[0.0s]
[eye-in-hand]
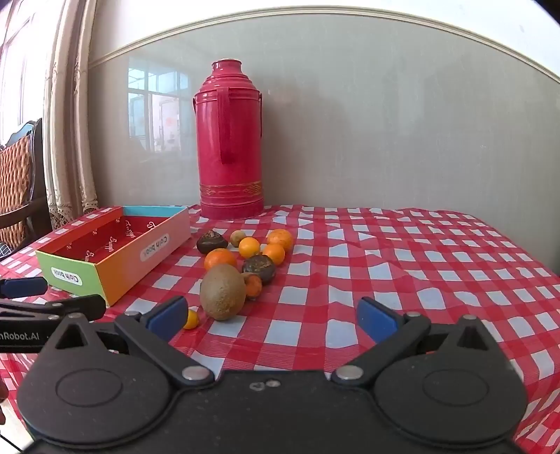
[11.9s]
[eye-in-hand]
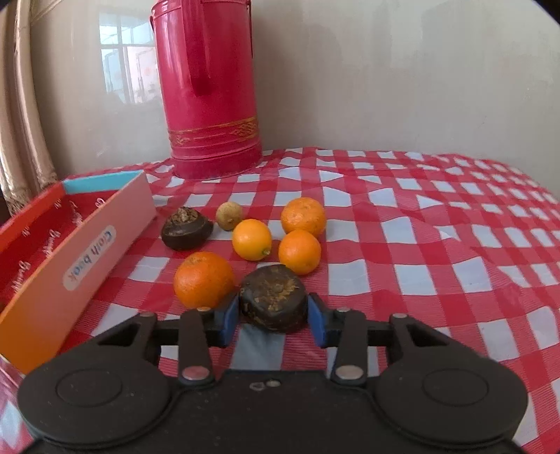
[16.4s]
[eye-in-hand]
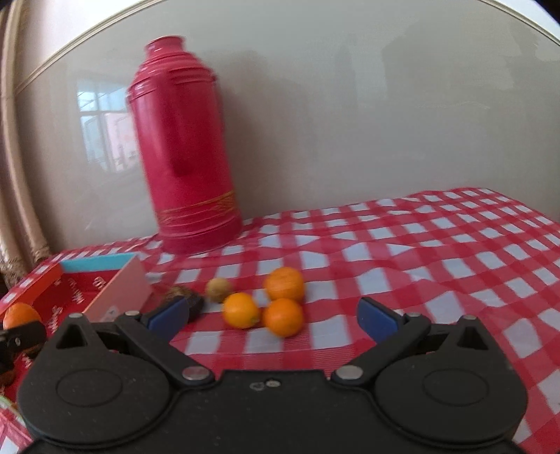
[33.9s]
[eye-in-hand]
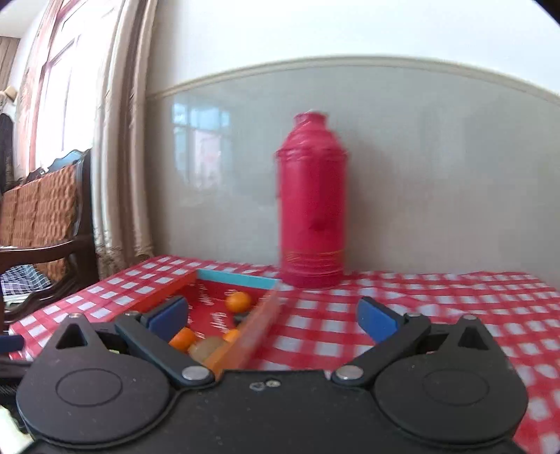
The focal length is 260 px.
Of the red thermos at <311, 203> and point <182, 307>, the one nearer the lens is point <182, 307>.
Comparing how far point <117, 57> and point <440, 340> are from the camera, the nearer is point <440, 340>.
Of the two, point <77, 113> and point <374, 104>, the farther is point <77, 113>.
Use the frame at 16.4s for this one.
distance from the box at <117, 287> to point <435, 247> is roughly 14.6 in
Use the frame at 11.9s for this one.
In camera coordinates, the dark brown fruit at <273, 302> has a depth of 4.9 in.
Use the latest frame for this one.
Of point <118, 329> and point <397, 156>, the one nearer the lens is point <118, 329>.
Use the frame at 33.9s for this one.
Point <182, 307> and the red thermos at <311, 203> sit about 15.3 in from each other.
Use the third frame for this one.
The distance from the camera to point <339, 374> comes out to 2.2 in.
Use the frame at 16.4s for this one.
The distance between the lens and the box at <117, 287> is 9.1 in.
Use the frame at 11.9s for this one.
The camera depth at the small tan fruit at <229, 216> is 9.4 in.
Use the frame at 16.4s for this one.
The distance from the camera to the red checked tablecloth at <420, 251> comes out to 10.9 in.
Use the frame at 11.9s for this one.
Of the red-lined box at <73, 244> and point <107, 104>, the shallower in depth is the red-lined box at <73, 244>.
